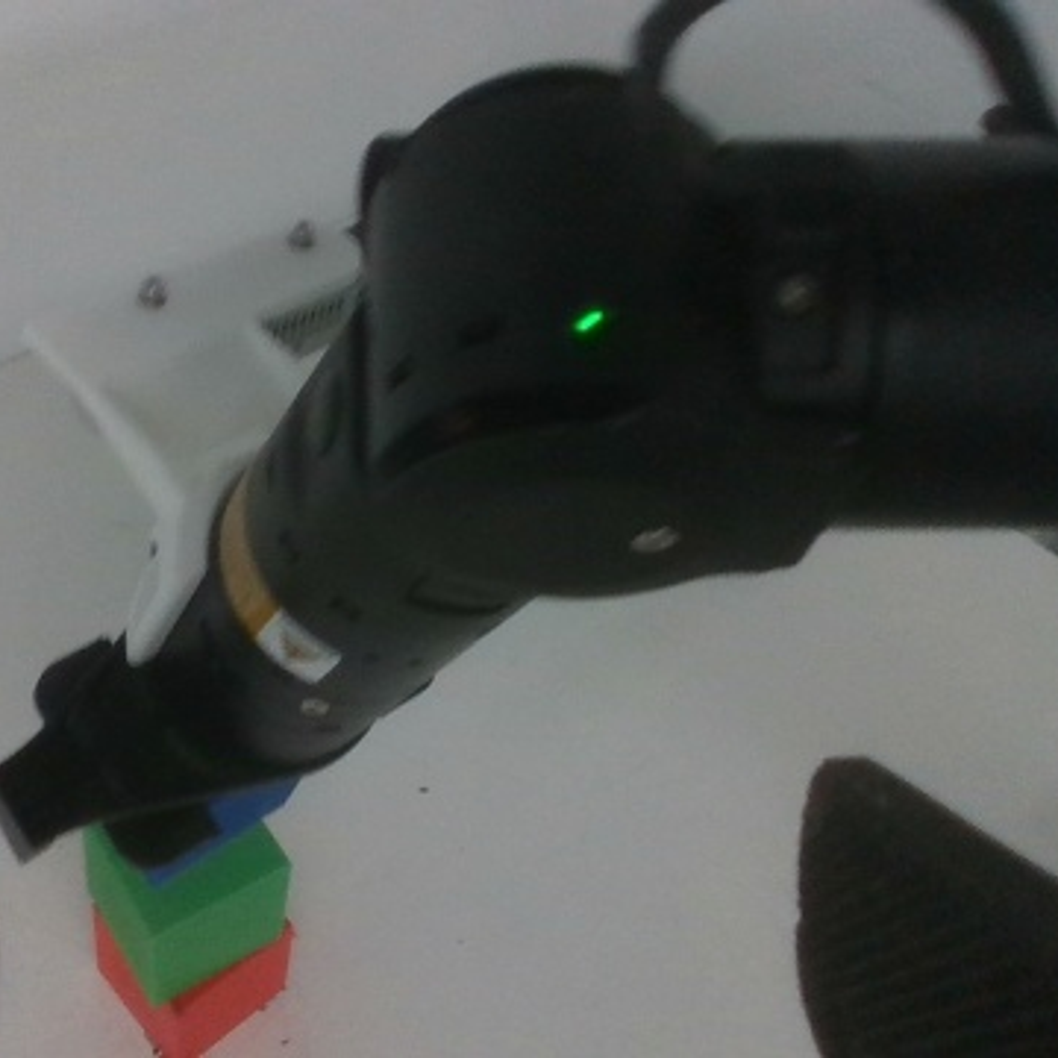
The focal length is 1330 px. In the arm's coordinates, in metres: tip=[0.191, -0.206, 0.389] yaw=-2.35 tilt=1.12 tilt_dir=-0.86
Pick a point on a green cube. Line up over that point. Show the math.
Green cube: at (195, 924)
Going straight down, the gripper lands: below the image
Gap right in the image ≈ -0.014 m
Gap up in the image ≈ 0.144 m
Image right, in the arm's axes = (cos(yaw), sin(yaw)) = (cos(-2.35), sin(-2.35)) = (-0.703, -0.711)
Image up, in the arm's axes = (-sin(yaw), cos(yaw)) = (0.711, -0.703)
Move = gap right * image right + gap up * image up = -0.014 * (-0.703, -0.711) + 0.144 * (0.711, -0.703) = (0.112, -0.091) m
Goal = tip + move = (0.191, -0.206) + (0.112, -0.091) = (0.303, -0.297) m
Length of the move = sqrt(0.112^2 + (-0.091)^2) = 0.144 m
Already lined up (within 0.02 m)? 0.144 >= 0.02, so no
